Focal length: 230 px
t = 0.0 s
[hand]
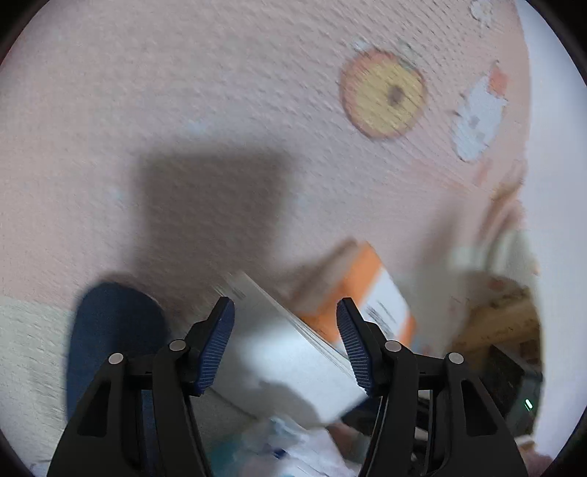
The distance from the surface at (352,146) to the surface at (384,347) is 15 centimetres.
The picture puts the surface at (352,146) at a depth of 17 centimetres.
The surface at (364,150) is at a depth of 17 centimetres.
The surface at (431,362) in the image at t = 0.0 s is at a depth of 6 centimetres.
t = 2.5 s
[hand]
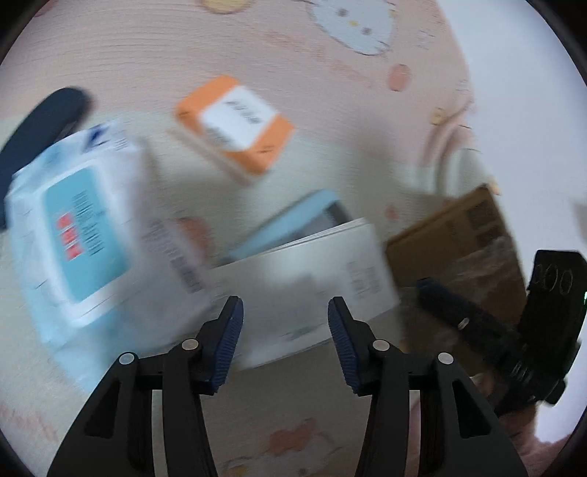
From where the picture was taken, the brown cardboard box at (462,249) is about 22 centimetres away.
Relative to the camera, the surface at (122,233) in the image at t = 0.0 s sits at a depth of 12 centimetres.
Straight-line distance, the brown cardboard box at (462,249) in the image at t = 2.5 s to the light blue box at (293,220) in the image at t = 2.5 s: 21 centimetres.
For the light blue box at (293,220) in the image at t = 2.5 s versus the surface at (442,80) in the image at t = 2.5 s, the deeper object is the surface at (442,80) in the image at t = 2.5 s.
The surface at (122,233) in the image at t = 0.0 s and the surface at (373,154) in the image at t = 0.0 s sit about 21 centimetres from each other.
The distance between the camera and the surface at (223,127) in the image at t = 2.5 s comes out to 17 centimetres.
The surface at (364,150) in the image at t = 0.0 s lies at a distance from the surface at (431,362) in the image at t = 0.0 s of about 16 centimetres.
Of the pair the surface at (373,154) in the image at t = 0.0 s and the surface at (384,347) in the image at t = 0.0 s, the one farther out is the surface at (373,154) in the image at t = 0.0 s.
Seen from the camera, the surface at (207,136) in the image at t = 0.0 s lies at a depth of 13 centimetres.
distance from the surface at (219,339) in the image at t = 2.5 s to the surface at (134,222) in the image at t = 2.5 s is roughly 9 centimetres
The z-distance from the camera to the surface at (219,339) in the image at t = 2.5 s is 8 centimetres.
